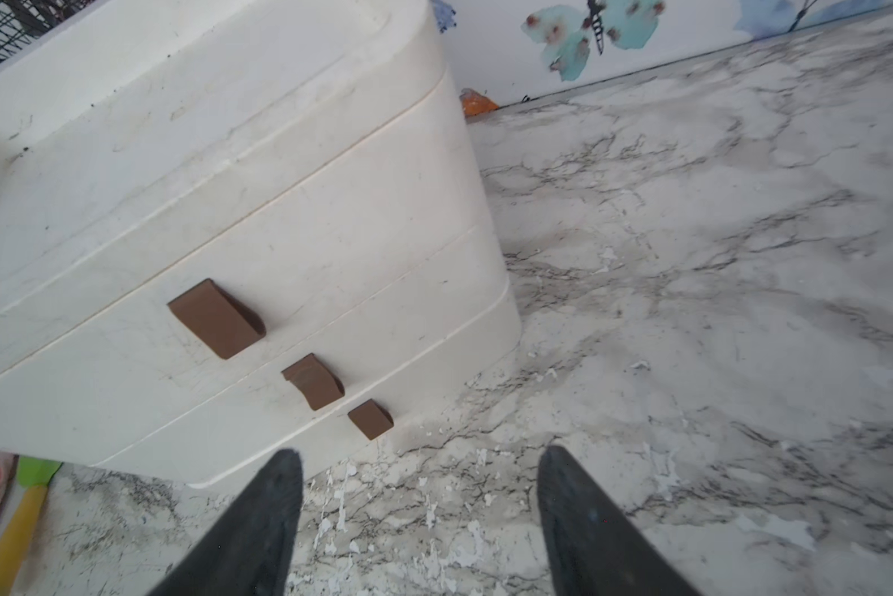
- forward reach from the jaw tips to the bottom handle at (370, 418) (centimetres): 13.3
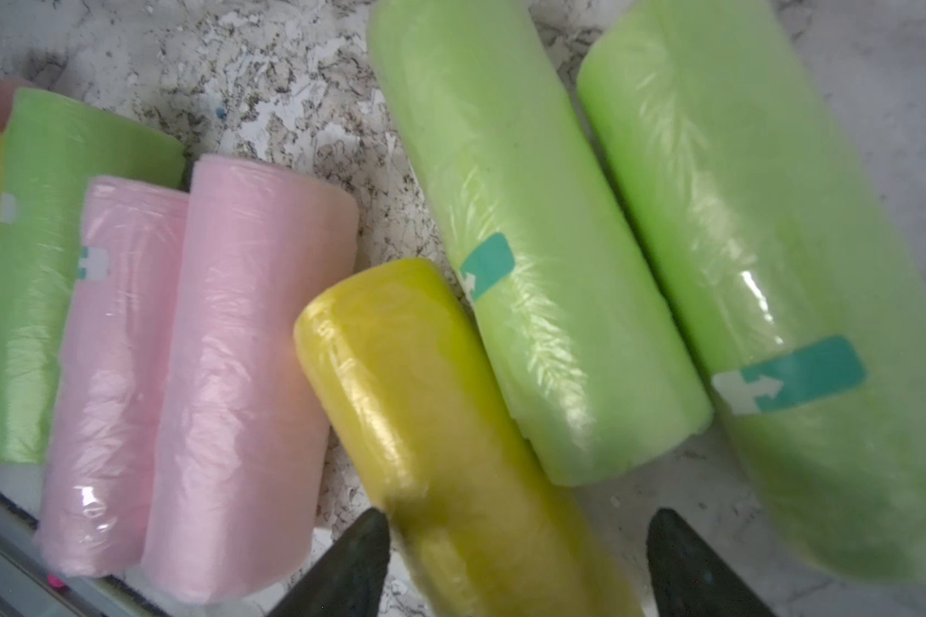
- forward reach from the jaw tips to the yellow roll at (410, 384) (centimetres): 1.6
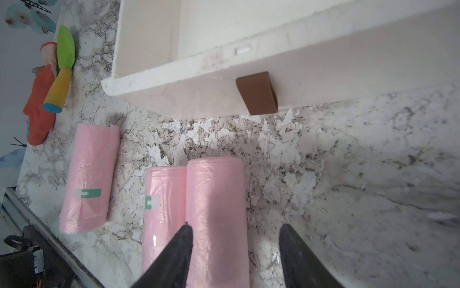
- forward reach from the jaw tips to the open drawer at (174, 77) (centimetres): 4.6
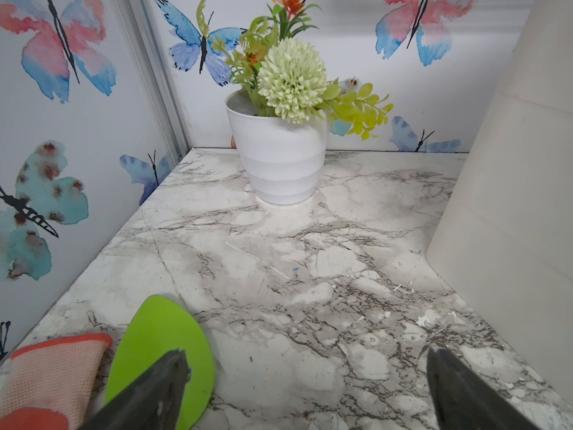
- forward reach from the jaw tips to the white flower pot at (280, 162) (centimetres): 21.4
